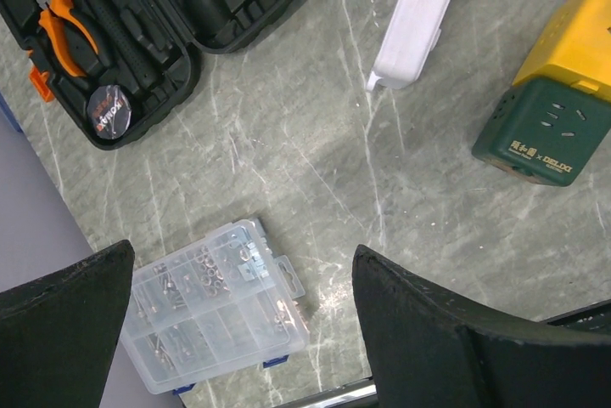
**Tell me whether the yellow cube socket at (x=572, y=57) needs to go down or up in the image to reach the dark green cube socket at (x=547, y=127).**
down

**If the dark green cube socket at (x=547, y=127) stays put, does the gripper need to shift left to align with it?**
nope

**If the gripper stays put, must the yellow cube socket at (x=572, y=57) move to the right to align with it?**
nope

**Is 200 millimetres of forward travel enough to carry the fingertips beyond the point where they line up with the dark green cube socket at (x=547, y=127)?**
yep

